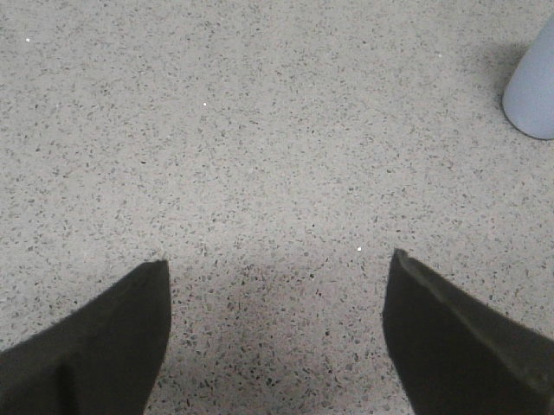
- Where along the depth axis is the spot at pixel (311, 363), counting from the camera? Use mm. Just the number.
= 233
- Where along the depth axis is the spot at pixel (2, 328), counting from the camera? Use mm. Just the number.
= 223
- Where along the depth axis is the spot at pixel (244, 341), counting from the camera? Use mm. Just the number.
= 234
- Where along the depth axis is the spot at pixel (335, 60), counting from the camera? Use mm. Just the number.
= 335
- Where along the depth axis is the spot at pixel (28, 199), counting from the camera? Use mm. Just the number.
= 255
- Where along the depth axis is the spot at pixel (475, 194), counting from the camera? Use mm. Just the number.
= 295
